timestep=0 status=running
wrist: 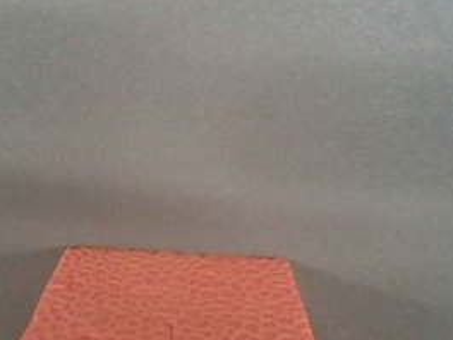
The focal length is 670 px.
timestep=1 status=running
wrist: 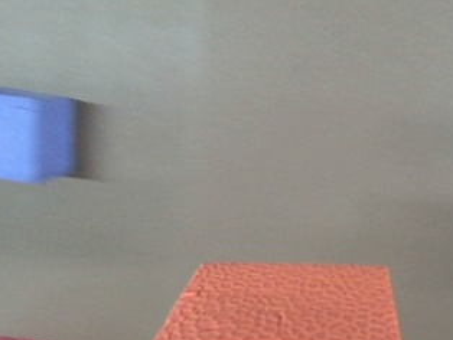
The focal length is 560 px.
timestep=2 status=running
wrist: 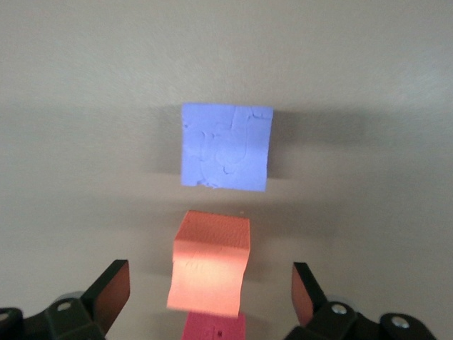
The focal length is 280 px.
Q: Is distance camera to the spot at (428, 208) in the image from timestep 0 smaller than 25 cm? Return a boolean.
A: True
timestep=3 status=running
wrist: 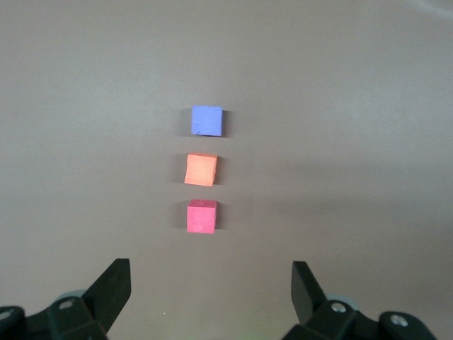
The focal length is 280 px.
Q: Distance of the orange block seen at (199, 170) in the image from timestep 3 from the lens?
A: Around 58.3 cm
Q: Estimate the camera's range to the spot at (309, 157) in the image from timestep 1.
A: Around 43.6 cm
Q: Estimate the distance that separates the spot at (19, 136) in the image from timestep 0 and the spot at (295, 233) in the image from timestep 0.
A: Around 7.5 cm
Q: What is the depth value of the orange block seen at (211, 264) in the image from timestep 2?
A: Around 21.6 cm
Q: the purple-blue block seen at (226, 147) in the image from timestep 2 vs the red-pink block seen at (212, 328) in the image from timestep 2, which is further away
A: The red-pink block
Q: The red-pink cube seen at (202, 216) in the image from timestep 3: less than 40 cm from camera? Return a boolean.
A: False
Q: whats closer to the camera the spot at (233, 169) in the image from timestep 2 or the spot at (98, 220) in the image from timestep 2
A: The spot at (233, 169) in the image from timestep 2
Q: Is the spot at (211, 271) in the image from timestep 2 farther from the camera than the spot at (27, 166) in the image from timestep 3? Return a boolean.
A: False
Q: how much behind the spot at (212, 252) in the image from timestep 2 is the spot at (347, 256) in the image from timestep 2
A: Around 5.5 cm
